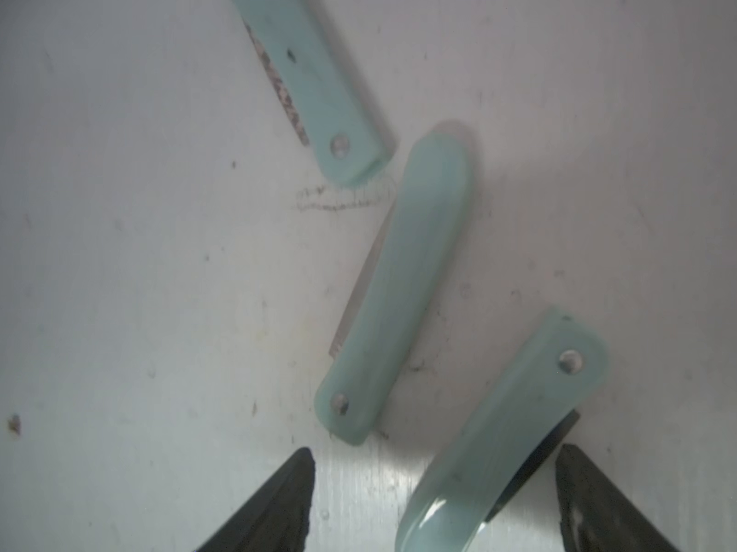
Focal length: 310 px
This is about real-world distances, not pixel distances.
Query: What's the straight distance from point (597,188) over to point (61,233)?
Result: About 21.6 cm
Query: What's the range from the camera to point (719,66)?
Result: About 7.2 cm
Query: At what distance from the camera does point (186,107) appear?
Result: About 13.3 cm
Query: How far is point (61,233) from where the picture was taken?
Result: About 15.8 cm
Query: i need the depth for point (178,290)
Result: About 13.6 cm
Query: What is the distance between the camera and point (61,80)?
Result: About 15.5 cm
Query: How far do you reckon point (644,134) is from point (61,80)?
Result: About 22.7 cm
